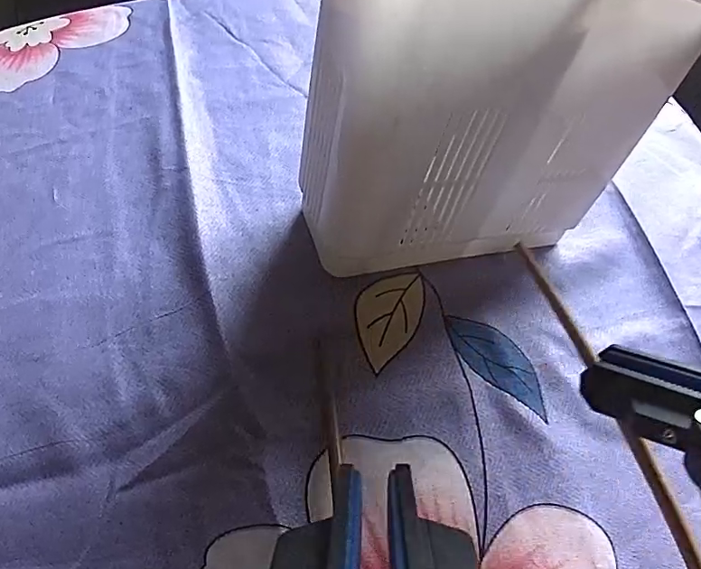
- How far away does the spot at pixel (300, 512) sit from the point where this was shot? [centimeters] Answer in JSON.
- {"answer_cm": 18}
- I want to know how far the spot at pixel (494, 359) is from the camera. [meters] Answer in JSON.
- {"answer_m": 0.23}
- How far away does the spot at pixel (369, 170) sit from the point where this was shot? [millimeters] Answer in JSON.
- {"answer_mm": 187}
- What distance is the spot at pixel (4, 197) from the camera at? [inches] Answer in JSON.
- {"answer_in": 10}
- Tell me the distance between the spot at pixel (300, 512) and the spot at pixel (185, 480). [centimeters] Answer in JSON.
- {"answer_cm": 4}
